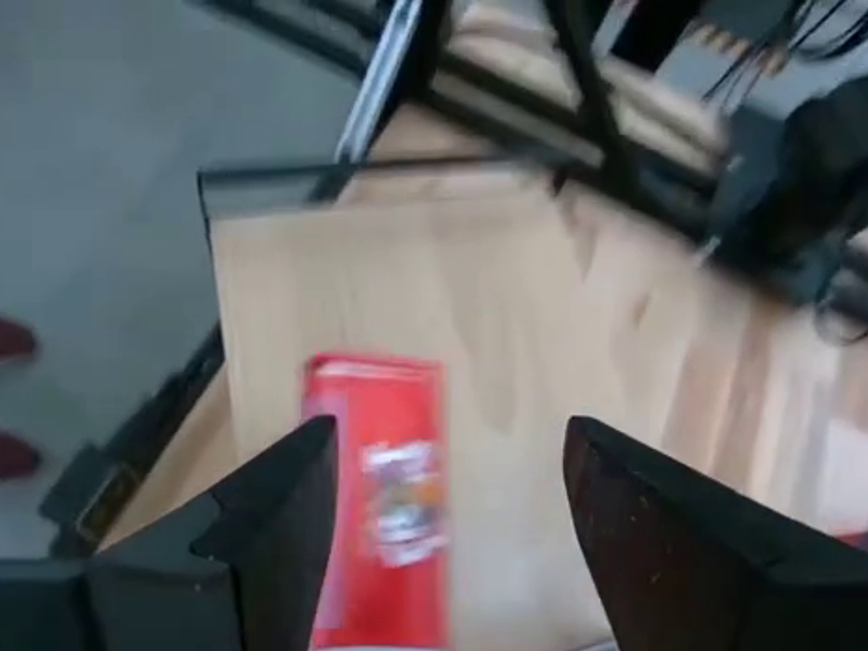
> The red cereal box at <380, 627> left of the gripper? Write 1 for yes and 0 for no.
1
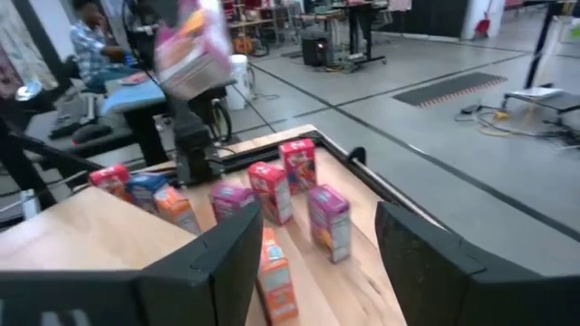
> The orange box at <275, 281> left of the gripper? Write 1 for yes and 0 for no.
1
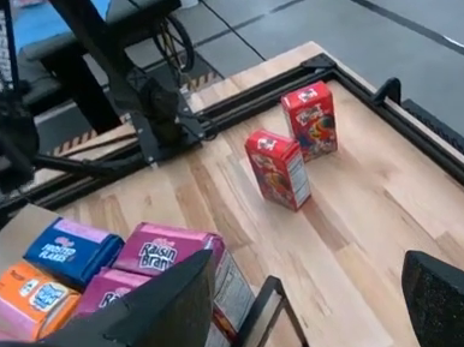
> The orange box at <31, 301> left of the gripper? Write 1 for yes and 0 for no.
1
